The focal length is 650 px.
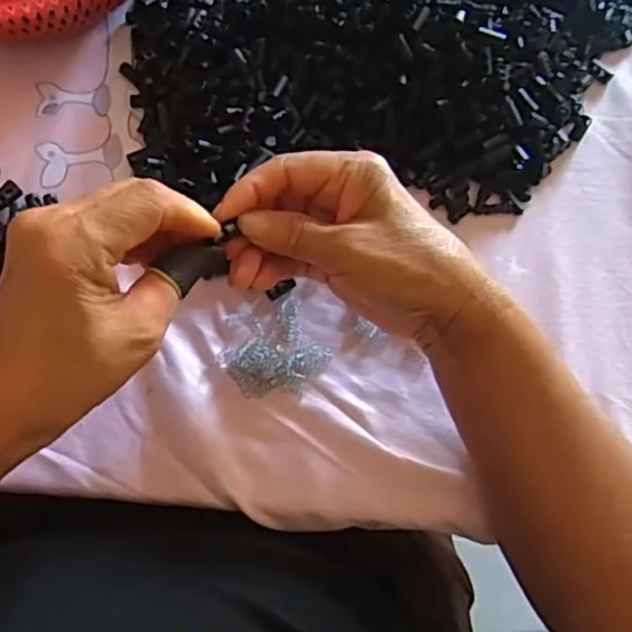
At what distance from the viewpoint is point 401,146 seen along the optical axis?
419 millimetres

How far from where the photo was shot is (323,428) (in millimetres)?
365

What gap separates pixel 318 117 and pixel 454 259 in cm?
16.4

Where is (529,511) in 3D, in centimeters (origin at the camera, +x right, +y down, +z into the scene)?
(10.1, 9.3, 31.9)

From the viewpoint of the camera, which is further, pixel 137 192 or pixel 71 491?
pixel 71 491

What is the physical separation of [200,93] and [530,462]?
0.964 feet

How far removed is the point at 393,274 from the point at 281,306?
10.6 centimetres

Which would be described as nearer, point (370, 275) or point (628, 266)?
point (370, 275)

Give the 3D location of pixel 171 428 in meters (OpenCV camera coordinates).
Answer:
(-0.080, 0.062, 0.357)

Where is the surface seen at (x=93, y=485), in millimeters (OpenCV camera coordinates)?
(-122, 93, 351)

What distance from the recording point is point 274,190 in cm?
31.5

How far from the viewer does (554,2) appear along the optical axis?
1.470 feet

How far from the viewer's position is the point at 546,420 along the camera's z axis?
1.011 feet

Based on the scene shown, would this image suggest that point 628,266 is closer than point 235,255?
No

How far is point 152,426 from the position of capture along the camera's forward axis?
0.360 meters

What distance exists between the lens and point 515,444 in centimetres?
31.8

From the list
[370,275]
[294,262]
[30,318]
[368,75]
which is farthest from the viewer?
[368,75]

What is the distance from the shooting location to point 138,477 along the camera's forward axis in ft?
1.158

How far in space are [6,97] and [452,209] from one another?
1.036 ft

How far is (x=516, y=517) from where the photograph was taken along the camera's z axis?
0.326m

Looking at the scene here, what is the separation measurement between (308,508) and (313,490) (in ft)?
0.034

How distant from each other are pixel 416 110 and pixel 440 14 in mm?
63

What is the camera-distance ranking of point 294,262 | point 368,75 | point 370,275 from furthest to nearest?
point 368,75, point 294,262, point 370,275
